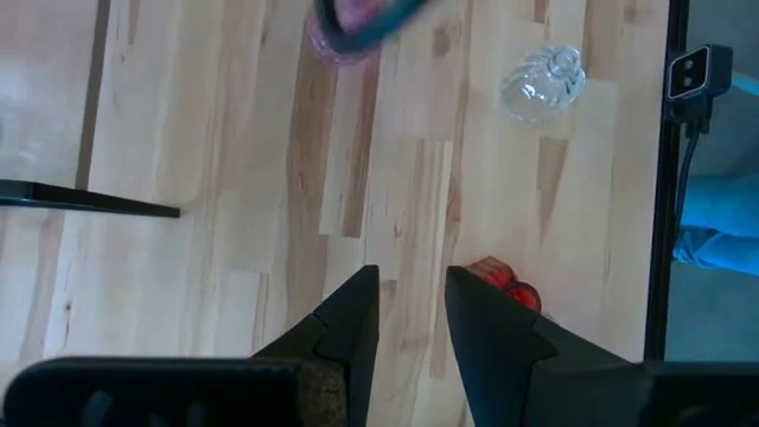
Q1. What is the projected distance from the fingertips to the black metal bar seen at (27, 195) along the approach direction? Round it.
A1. about 0.12 m

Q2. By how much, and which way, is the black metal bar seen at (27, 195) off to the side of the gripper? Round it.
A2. left 0.22 m

